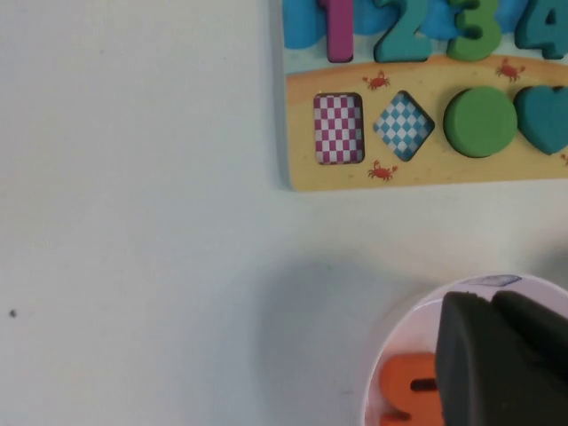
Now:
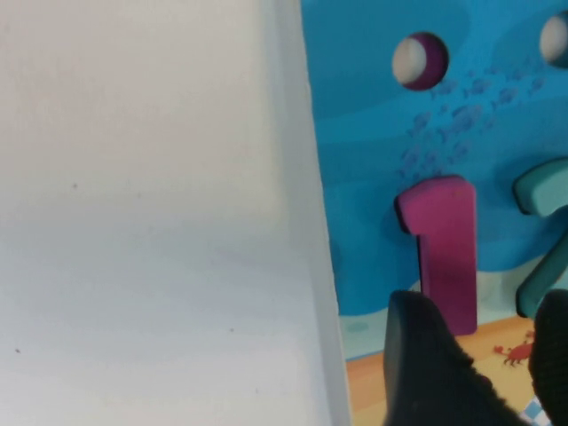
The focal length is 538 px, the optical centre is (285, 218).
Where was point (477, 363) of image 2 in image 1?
[353, 85]
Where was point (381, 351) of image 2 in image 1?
[306, 71]
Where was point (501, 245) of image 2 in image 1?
[366, 21]
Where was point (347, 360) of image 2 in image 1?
[286, 74]
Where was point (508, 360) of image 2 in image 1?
[370, 86]
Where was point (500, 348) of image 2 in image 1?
[366, 78]
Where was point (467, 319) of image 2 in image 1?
[348, 48]
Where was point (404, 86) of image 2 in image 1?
out of view
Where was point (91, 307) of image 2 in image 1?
[149, 30]
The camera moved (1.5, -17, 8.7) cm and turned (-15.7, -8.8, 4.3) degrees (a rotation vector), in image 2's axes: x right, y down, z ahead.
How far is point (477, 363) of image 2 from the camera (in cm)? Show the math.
In image 1: (353, 85)
Lens distortion: small
Without the rotation = (353, 85) rotated by (15.7, 8.8, -4.3) degrees = (435, -105)
Disparity in y = -105 − 363 = -468 px
Pixels from centre = -105 − 218 = -323 px
Depth = (focal length × move down − pixels from centre × move ahead) / disparity = (538 × (-17) − (-323) × 8.7) / (-468) = (-9146 − (-2810.1)) / (-468) = -6335.9 / (-468) = 13.5 cm
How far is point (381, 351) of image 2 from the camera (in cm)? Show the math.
In image 1: (306, 71)
Lens distortion: small
Without the rotation = (306, 71) rotated by (15.7, 8.8, -4.3) degrees = (380, -114)
Disparity in y = -114 − 351 = -465 px
Pixels from centre = -114 − 218 = -332 px
Depth = (focal length × move down − pixels from centre × move ahead) / disparity = (538 × (-17) − (-332) × 8.7) / (-465) = (-9146 − (-2888.4)) / (-465) = -6257.6 / (-465) = 13.5 cm
